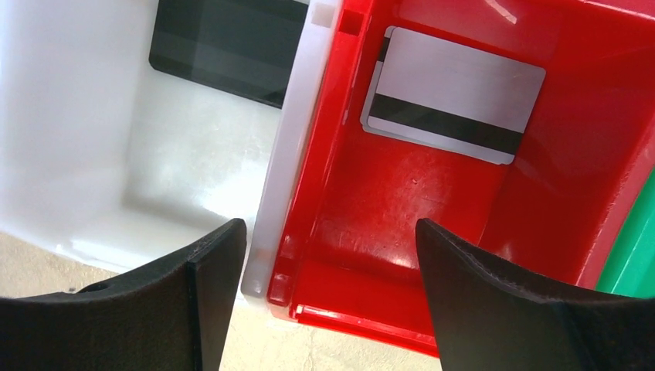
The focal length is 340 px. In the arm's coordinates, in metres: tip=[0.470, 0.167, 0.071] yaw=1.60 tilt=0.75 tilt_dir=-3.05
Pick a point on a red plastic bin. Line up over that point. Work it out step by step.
Red plastic bin: at (540, 208)
Where the gripper would land: (336, 203)
Error right in the image ≈ 0.099 m
Error up in the image ≈ 0.006 m
Image right, in the arm's axes = (cos(yaw), sin(yaw)) = (cos(1.60), sin(1.60)) = (-0.029, 1.000)
Image up, in the arm's axes = (-sin(yaw), cos(yaw)) = (-1.000, -0.029)
Move = error right · image right + error up · image up = 0.099 · (-0.029, 1.000) + 0.006 · (-1.000, -0.029) = (-0.009, 0.099) m
Goal = tip + move = (0.470, 0.167) + (-0.009, 0.099) = (0.461, 0.266) m
Length of the move = √((-0.009)² + 0.099²) = 0.099 m
Lined up before the move (within 0.02 m)? 0.099 ≥ 0.02, so no
